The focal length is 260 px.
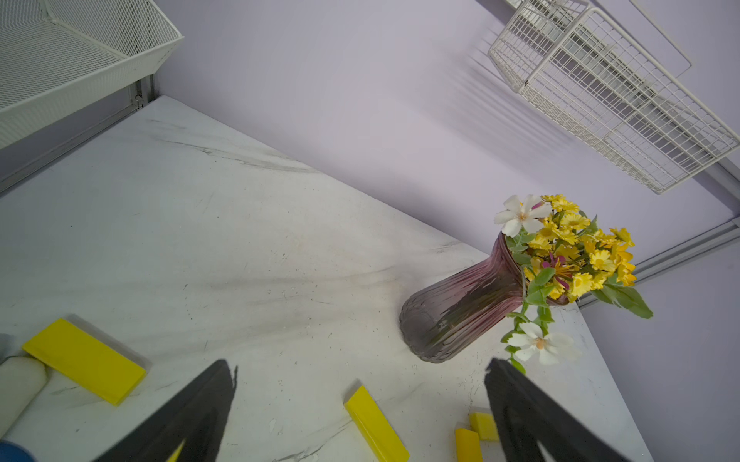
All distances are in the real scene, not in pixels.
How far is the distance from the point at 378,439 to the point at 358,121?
0.48 meters

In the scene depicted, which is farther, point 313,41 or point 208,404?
point 313,41

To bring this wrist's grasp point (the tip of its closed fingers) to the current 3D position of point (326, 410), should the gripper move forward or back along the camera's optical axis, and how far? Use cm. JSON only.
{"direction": "forward", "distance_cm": 21.6}

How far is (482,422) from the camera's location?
391mm

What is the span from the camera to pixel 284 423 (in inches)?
11.25

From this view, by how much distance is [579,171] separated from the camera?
54.4 cm

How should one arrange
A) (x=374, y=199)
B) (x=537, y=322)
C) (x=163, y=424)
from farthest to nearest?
(x=374, y=199) → (x=537, y=322) → (x=163, y=424)

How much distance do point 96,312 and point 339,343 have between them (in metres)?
0.27

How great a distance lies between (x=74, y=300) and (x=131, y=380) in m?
0.10

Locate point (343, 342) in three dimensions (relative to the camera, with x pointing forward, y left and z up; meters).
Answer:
(0.371, 0.029, -0.154)

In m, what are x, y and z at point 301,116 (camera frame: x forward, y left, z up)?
(0.509, 0.122, 0.205)

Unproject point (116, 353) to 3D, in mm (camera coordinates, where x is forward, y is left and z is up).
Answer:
(248, 236, -113)

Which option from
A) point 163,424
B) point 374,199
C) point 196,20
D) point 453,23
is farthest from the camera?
point 374,199

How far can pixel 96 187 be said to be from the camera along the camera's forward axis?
0.34 m

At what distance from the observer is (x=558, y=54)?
39.1 cm

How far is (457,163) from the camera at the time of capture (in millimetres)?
550

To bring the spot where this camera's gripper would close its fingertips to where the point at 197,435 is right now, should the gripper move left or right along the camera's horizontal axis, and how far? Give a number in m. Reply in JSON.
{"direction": "left", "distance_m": 0.050}

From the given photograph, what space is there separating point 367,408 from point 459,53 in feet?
1.67

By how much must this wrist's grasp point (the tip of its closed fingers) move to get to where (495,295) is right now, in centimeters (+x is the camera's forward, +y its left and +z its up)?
(22.0, -15.9, -2.6)

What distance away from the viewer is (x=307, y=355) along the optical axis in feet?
1.11

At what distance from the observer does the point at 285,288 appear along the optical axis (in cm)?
37.7

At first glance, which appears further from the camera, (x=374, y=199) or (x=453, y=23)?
(x=374, y=199)

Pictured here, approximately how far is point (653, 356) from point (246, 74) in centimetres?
109.4

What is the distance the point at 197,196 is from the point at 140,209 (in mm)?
70

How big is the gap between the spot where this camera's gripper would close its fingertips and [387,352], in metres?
0.33

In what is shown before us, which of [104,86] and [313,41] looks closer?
[104,86]

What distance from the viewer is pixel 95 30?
0.28 meters
